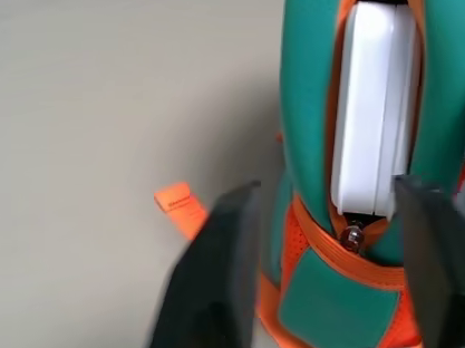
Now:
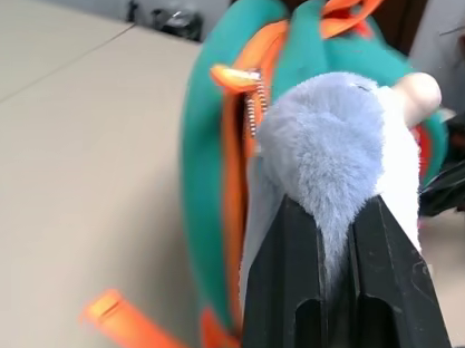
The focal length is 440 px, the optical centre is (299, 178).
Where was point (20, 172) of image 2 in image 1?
[113, 50]
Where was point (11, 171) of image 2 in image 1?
[105, 48]
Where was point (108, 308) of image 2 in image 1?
[176, 200]
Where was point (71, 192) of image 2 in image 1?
[159, 80]
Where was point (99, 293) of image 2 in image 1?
[170, 184]
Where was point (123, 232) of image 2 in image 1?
[203, 130]
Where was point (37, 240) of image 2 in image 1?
[118, 118]
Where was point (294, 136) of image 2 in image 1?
moved
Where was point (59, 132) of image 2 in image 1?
[157, 21]
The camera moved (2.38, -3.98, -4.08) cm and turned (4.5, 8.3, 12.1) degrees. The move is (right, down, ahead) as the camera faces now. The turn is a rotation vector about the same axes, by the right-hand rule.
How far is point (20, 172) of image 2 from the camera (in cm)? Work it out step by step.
Same point in image 1: (113, 50)
Lens distortion: small
With the camera's turn undone = (113, 50) rotated by (-4.5, -8.3, -12.1) degrees = (15, 129)
Parallax in y = 129 − 172 = -43 px
Pixels from centre = 129 − 178 = -49 px
Depth = (focal length × move down − pixels from centre × move ahead) ÷ parallax = (440 × (-3.98) − (-49) × (-4.08)) ÷ (-43) = (-1751.2 − 199.92) ÷ (-43) = -1951.12 ÷ (-43) = 45.4 cm
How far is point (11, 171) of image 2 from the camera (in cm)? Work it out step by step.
Same point in image 1: (105, 48)
Lens distortion: small
With the camera's turn undone = (105, 48) rotated by (-4.5, -8.3, -12.1) degrees = (6, 128)
Parallax in y = 128 − 171 = -43 px
Pixels from centre = 128 − 178 = -50 px
Depth = (focal length × move down − pixels from centre × move ahead) ÷ parallax = (440 × (-3.98) − (-50) × (-4.08)) ÷ (-43) = (-1751.2 − 204) ÷ (-43) = -1955.2 ÷ (-43) = 45.5 cm
